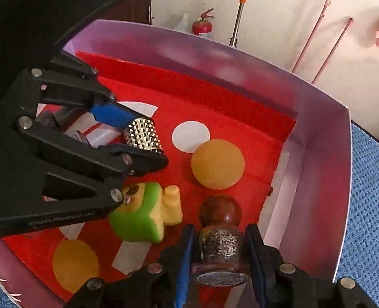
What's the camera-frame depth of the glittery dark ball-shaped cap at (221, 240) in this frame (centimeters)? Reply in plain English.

The distance from the camera to the glittery dark ball-shaped cap at (221, 240) is 9.6 centimeters.

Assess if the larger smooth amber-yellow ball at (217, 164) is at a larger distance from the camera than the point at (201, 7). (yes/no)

no

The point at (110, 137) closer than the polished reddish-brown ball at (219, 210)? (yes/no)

no

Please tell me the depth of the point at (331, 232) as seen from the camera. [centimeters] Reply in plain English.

From where the picture was taken, the point at (331, 232) is about 8.1 centimeters away.

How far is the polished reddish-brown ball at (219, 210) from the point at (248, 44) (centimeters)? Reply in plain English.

The distance from the polished reddish-brown ball at (219, 210) to the point at (248, 44) is 128.7 centimeters.

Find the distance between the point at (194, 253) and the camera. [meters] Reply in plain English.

Seen from the camera, the point at (194, 253) lies at a depth of 0.098 meters.

